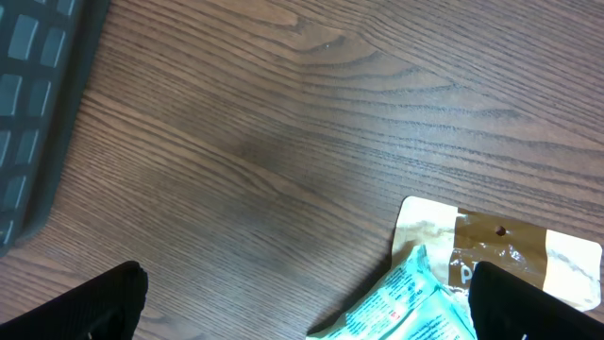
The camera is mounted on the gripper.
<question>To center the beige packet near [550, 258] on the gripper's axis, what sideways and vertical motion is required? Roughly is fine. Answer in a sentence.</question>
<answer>The alignment correction needed for the beige packet near [550, 258] in gripper coordinates is 20 cm to the right and 9 cm down.</answer>
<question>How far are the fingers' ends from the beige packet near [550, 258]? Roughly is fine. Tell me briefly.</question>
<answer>roughly 24 cm</answer>
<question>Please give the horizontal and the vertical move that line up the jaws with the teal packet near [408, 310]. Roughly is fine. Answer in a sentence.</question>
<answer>The offset is 8 cm to the right and 12 cm down.</answer>
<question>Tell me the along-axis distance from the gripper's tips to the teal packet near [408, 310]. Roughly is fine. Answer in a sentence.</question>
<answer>I'd say 8 cm.</answer>
